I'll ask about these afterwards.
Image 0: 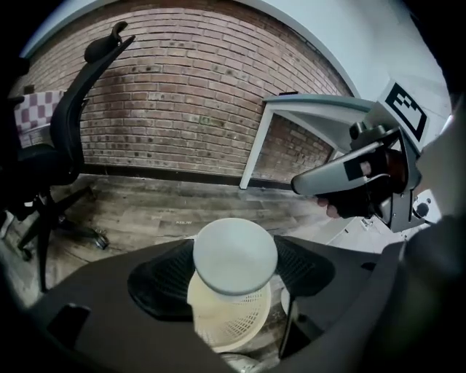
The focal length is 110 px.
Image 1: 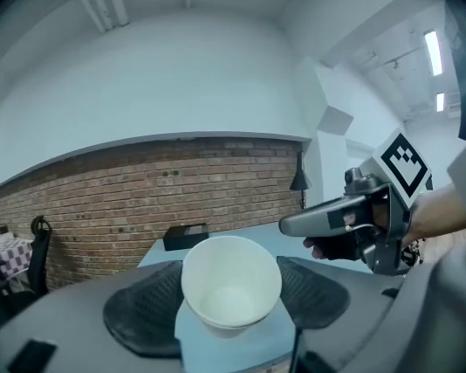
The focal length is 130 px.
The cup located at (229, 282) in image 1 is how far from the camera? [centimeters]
8.5
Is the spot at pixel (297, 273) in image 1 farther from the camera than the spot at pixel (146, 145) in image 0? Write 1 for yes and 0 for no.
0
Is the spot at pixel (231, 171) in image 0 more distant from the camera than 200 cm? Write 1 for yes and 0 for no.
0
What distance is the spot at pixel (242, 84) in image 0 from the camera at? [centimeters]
57.8
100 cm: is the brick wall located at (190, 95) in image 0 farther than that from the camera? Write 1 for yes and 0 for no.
0
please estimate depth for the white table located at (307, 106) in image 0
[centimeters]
36.6
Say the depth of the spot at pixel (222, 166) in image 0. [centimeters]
89.6
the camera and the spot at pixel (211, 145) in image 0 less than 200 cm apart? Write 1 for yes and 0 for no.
1
